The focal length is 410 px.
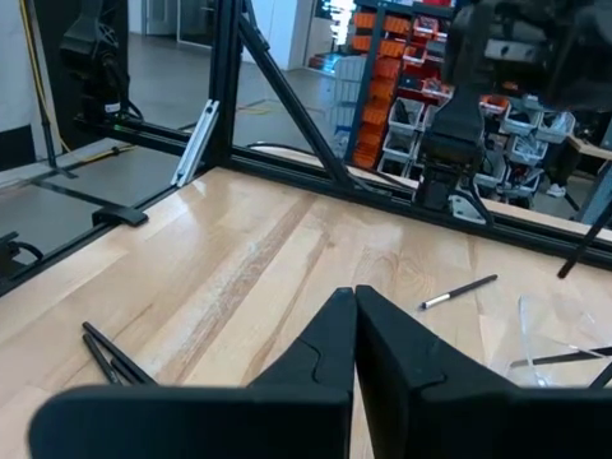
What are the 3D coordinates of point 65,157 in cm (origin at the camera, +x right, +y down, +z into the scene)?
(-153.3, -46.0, 263.0)

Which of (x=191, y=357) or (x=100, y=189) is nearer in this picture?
(x=191, y=357)

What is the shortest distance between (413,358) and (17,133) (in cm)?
286.0

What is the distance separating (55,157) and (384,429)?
2988 mm

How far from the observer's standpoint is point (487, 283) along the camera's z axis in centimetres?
50.4

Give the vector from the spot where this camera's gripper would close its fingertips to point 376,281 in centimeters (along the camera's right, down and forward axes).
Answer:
(6.9, 4.0, 36.2)

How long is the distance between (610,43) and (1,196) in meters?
2.61

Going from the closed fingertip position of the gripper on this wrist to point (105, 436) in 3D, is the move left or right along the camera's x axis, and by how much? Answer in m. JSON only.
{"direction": "left", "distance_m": 0.030}

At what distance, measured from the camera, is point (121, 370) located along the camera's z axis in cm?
30.4

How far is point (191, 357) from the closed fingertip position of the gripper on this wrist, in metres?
0.26

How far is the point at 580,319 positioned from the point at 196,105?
3.41 meters

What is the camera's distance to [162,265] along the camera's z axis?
430 millimetres

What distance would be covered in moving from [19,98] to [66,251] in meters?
2.41

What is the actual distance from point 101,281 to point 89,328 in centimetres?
6.8

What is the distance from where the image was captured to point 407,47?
222.2 centimetres

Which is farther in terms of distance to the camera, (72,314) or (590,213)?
(590,213)

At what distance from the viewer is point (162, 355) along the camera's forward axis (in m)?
0.33

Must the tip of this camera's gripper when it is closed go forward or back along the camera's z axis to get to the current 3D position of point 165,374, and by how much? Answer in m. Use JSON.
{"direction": "forward", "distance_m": 0.203}

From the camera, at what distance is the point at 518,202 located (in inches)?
82.20

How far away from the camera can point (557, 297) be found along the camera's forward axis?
500mm

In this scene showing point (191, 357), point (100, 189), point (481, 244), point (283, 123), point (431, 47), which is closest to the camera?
point (191, 357)

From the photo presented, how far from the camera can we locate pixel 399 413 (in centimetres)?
6.6

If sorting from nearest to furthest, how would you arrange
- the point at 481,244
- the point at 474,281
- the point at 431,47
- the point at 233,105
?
1. the point at 474,281
2. the point at 481,244
3. the point at 233,105
4. the point at 431,47

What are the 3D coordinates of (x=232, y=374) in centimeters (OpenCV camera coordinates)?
(-5.7, 11.3, 32.1)

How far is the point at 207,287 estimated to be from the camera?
410mm

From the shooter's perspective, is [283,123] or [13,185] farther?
[283,123]

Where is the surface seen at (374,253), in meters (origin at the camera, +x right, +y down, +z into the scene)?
(0.087, 0.030, 0.527)
